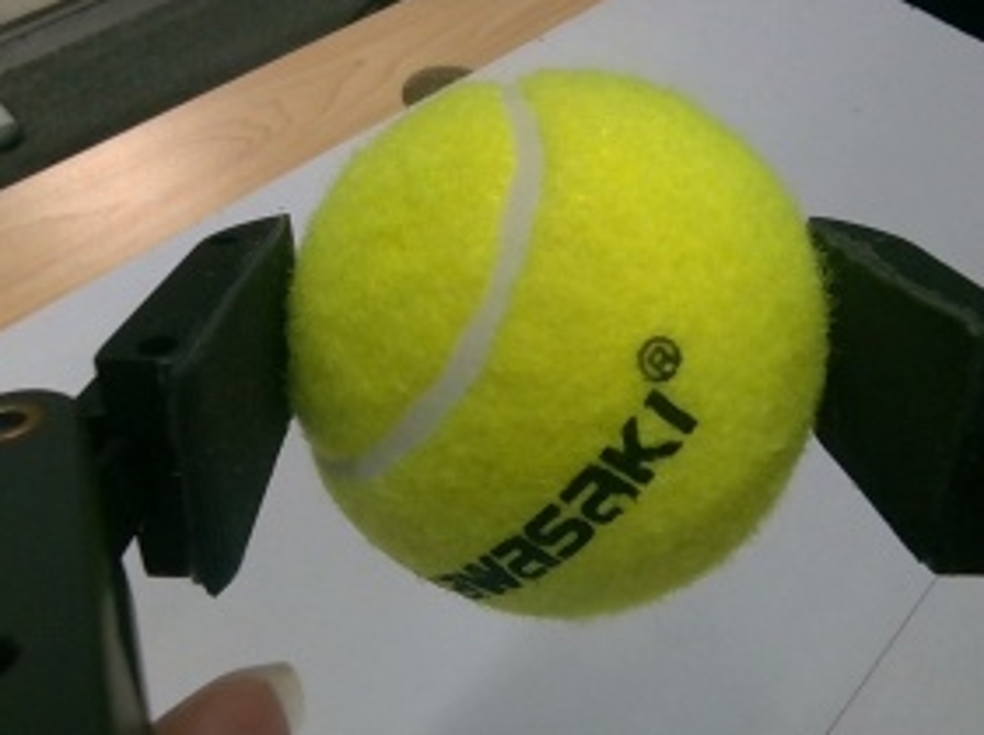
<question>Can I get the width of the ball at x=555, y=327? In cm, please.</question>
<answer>6.6 cm</answer>
